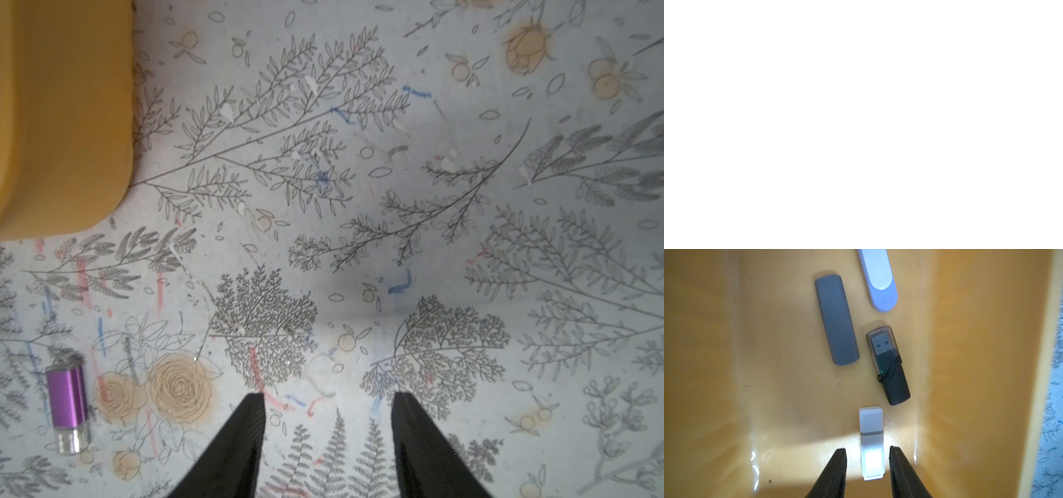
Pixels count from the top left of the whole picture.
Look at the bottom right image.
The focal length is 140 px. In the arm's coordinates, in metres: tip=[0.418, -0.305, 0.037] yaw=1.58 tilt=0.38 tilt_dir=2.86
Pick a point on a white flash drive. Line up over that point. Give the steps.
White flash drive: pixel (871, 427)
Where the gripper would land: (863, 441)
Error right in the image ≈ 0.006 m
Error up in the image ≈ 0.010 m
Image right, in the arm's axes = (cos(yaw), sin(yaw)) = (cos(1.58), sin(1.58)) = (-0.009, 1.000)
Image up, in the arm's axes = (-sin(yaw), cos(yaw)) = (-1.000, -0.009)
Move = error right × image right + error up × image up = 0.006 × (-0.009, 1.000) + 0.010 × (-1.000, -0.009) = (-0.010, 0.006) m
Target = tip + move = (0.418, -0.305) + (-0.010, 0.006) = (0.408, -0.299) m
Length of the move = √((-0.010)² + 0.006²) = 0.012 m
Lined up before moving (within 0.02 m)? 0.012 < 0.02, so yes
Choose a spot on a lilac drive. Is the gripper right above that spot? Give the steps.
Lilac drive: pixel (879, 281)
Where the gripper would land: (863, 441)
Error right in the image ≈ 0.011 m
Error up in the image ≈ 0.108 m
Image right, in the arm's axes = (cos(yaw), sin(yaw)) = (cos(1.58), sin(1.58)) = (-0.009, 1.000)
Image up, in the arm's axes = (-sin(yaw), cos(yaw)) = (-1.000, -0.009)
Move = error right × image right + error up × image up = 0.011 × (-0.009, 1.000) + 0.108 × (-1.000, -0.009) = (-0.108, 0.010) m
Target = tip + move = (0.418, -0.305) + (-0.108, 0.010) = (0.310, -0.295) m
Length of the move = √((-0.108)² + 0.010²) = 0.108 m
Lined up (within 0.02 m)? 0.108 ≥ 0.02, so no
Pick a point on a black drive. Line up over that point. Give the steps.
Black drive: pixel (892, 376)
Where the gripper would land: (863, 441)
Error right in the image ≈ 0.021 m
Error up in the image ≈ 0.048 m
Image right, in the arm's axes = (cos(yaw), sin(yaw)) = (cos(1.58), sin(1.58)) = (-0.009, 1.000)
Image up, in the arm's axes = (-sin(yaw), cos(yaw)) = (-1.000, -0.009)
Move = error right × image right + error up × image up = 0.021 × (-0.009, 1.000) + 0.048 × (-1.000, -0.009) = (-0.048, 0.021) m
Target = tip + move = (0.418, -0.305) + (-0.048, 0.021) = (0.370, -0.284) m
Length of the move = √((-0.048)² + 0.021²) = 0.052 m
Lined up before moving (within 0.02 m)? 0.052 ≥ 0.02, so no
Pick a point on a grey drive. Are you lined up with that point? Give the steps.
Grey drive: pixel (836, 320)
Where the gripper would land: (863, 441)
Error right in the image ≈ -0.018 m
Error up in the image ≈ 0.084 m
Image right, in the arm's axes = (cos(yaw), sin(yaw)) = (cos(1.58), sin(1.58)) = (-0.009, 1.000)
Image up, in the arm's axes = (-sin(yaw), cos(yaw)) = (-1.000, -0.009)
Move = error right × image right + error up × image up = -0.018 × (-0.009, 1.000) + 0.084 × (-1.000, -0.009) = (-0.084, -0.019) m
Target = tip + move = (0.418, -0.305) + (-0.084, -0.019) = (0.334, -0.324) m
Length of the move = √((-0.084)² + (-0.019)²) = 0.086 m
Lined up (within 0.02 m)? 0.086 ≥ 0.02, so no
